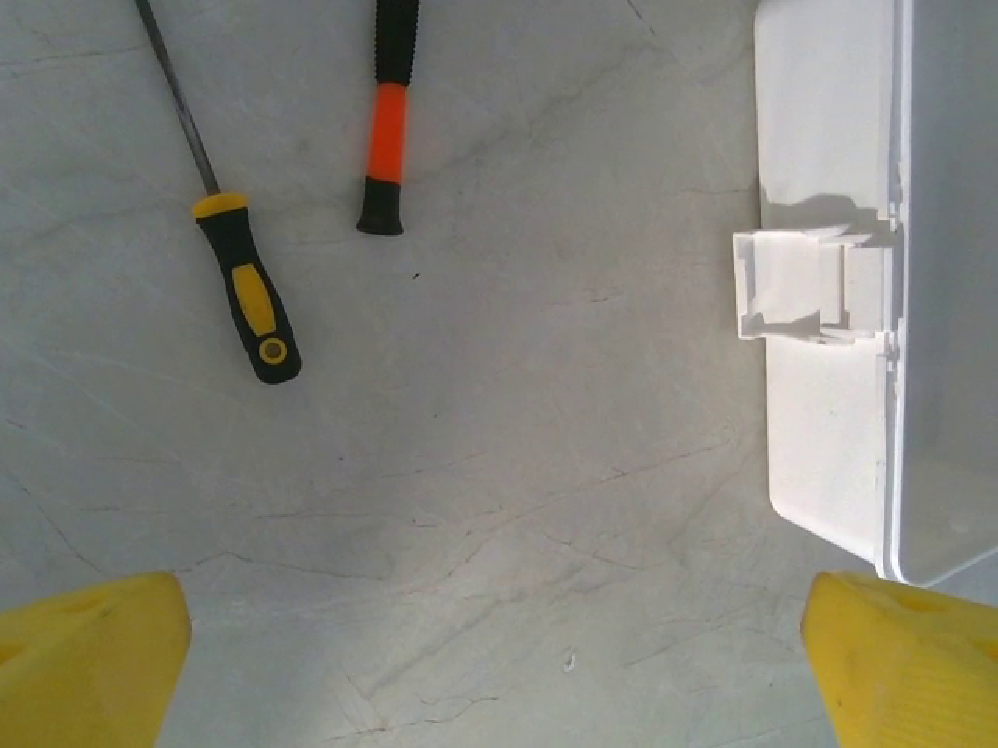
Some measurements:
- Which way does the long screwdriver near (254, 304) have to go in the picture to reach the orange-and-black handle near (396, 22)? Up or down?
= up
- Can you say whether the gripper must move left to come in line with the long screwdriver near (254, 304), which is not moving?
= Yep
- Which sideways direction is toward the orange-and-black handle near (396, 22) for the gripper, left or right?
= left
